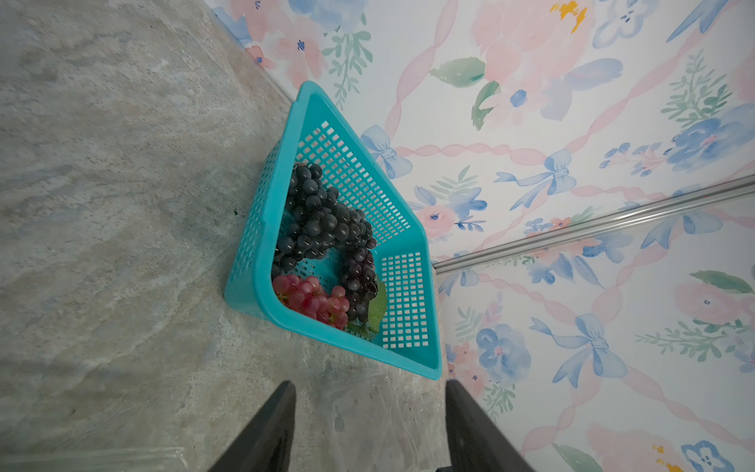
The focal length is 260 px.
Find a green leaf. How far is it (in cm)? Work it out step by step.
Pixel: (460, 72)
Edges: (436, 77), (484, 69)
Apparent size = sqrt((484 - 436)^2 + (77 - 69)^2) = 49 px
True size: about 7.9 cm
Depth = focal length * true size / apparent size = 260 * 7.9 / 49 = 41.9 cm
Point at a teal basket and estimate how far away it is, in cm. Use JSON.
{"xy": [321, 140], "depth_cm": 34.7}
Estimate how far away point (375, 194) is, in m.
0.43
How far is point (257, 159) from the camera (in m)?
0.34
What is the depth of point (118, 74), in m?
0.23
